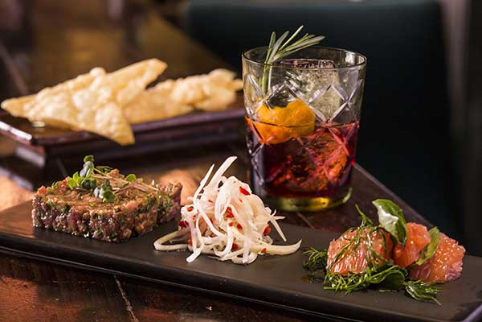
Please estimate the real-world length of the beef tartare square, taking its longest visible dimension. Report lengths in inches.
3.7 inches.
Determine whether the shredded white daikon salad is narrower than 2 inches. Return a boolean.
False
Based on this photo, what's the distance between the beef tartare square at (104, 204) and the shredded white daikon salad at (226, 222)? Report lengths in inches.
3.1 inches.
